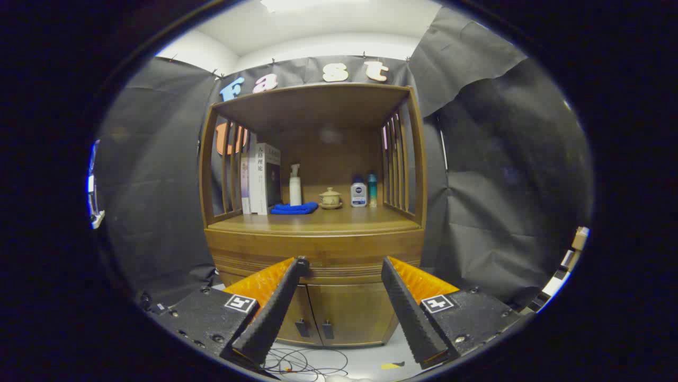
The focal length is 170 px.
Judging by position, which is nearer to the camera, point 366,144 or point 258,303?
point 258,303

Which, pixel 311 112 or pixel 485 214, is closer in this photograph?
pixel 311 112

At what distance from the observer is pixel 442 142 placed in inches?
32.55

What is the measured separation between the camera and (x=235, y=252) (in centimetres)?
31.6

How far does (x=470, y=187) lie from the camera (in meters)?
0.679

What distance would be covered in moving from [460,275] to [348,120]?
3.107ft

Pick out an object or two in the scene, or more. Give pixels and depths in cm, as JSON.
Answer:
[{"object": "cabinet", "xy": [318, 313], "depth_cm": 32.6}, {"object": "drawer", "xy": [315, 246], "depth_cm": 32.1}, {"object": "countertop", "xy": [339, 218], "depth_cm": 44.9}]

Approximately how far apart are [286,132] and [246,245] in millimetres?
522

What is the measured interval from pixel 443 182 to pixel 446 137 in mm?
306

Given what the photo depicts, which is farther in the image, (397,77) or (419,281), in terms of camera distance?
(397,77)

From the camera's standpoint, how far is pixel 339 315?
32.6cm

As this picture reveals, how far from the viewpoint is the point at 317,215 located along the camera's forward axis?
0.496 m

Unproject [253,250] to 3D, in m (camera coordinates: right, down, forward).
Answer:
(-0.199, 0.143, 0.318)

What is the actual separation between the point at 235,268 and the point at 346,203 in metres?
0.474

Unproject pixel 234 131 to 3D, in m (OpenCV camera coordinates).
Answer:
(-0.358, -0.233, 0.440)

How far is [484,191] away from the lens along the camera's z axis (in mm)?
593

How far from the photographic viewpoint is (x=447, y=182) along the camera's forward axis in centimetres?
82.4

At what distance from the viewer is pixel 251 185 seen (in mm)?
492
